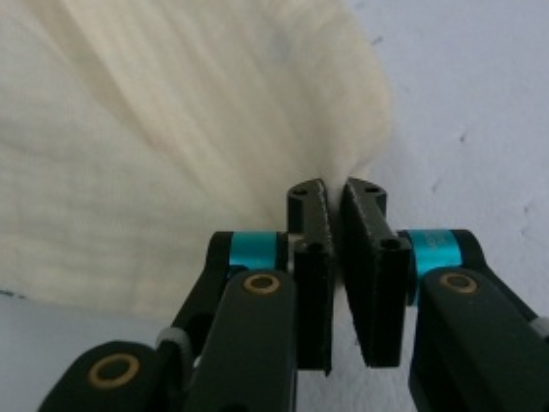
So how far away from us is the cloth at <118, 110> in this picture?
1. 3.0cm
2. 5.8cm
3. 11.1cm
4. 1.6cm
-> 3. 11.1cm
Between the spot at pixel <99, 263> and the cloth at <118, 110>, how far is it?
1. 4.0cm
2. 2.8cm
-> 1. 4.0cm
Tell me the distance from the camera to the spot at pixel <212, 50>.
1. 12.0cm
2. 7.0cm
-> 1. 12.0cm
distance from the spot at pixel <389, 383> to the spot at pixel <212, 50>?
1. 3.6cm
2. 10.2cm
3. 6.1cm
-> 2. 10.2cm
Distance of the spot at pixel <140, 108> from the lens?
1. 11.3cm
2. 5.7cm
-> 1. 11.3cm
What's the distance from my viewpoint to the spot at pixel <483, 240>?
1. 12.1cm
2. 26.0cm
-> 1. 12.1cm
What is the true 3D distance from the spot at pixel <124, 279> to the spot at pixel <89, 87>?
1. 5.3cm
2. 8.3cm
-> 1. 5.3cm
